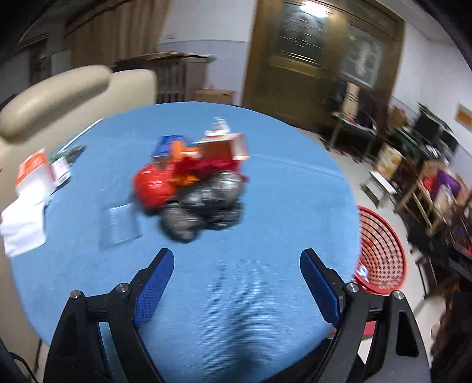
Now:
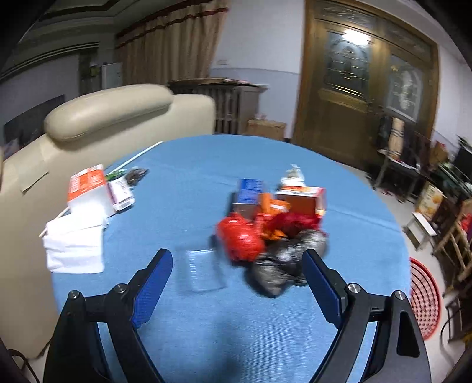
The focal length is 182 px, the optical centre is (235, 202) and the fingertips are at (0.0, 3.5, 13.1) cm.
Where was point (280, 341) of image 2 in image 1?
[195, 289]
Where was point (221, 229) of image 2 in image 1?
[135, 180]
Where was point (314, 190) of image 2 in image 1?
[231, 135]
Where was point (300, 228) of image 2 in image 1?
[214, 171]
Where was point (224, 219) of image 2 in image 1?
[140, 171]
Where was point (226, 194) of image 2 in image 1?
[152, 154]
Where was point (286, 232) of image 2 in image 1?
[202, 177]
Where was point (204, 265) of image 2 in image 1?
[123, 218]
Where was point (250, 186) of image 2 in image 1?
[171, 140]
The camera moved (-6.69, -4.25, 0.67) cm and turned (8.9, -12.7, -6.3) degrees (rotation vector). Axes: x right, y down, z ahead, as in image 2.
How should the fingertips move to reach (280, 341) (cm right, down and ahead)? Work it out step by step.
In image 1: (195, 289)
Lens distortion: too large to triangulate
Estimated depth ~ 15.6 cm
Right of the camera ~ 5.1 cm
Down from the camera ~ 15.7 cm
From the fingertips = (right, down, depth) - fingertips = (5.1, 15.7, 15.6) - (0.0, 3.5, 13.1) = (5.1, 12.2, 2.5) cm
If I closed now, would that point be between the fingertips? no
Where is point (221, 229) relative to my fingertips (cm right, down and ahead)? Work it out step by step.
In image 1: (135, 180)
Lens distortion: too large to triangulate
Estimated depth ~ 25.1 cm
Right of the camera = (x - centre x) * depth / focal length = (221 - 235) * 25.1 / 182 = -1.9 cm
Down from the camera = (y - centre y) * depth / focal length = (229 - 202) * 25.1 / 182 = 3.7 cm
From the fingertips = (right, down, depth) - fingertips = (-1.9, 3.7, 25.1) - (0.0, 3.5, 13.1) = (-1.9, 0.2, 12.0) cm
If I closed now, would that point be between the fingertips? no
